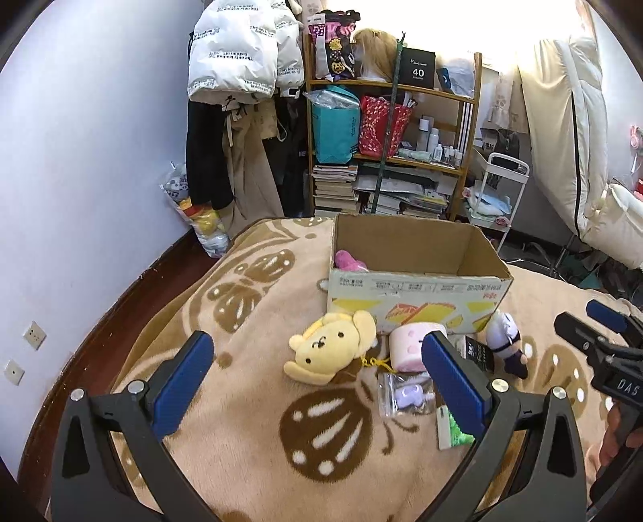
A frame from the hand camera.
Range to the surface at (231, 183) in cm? Somewhere near 98.9 cm.
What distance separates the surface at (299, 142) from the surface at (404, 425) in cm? Around 114.0 cm, point to point.
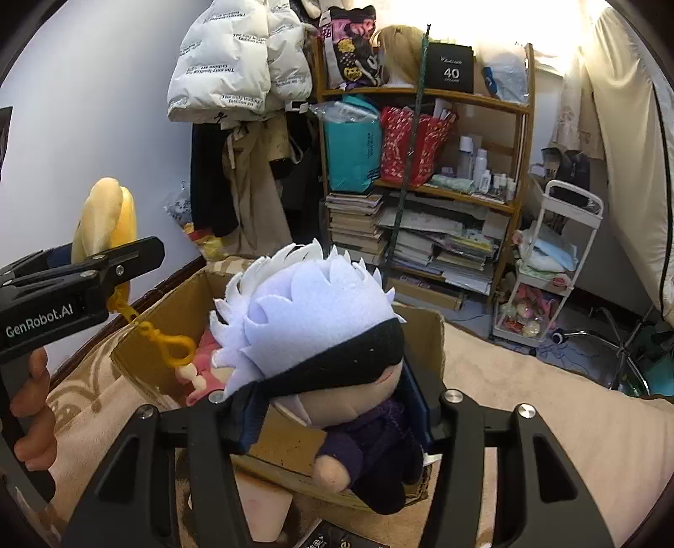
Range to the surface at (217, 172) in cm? Somewhere near 81.7 cm.
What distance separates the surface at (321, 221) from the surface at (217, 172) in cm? Around 45.3 cm, point to point.
